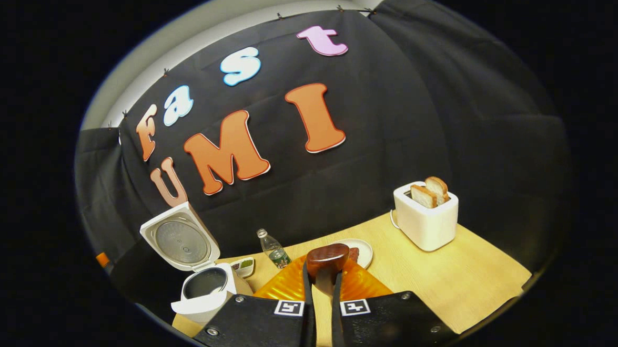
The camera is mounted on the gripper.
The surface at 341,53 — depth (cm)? 55.4
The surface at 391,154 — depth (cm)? 62.6
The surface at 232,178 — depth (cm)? 65.5
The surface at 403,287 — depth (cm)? 25.0
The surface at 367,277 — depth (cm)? 8.8
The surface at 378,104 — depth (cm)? 59.1
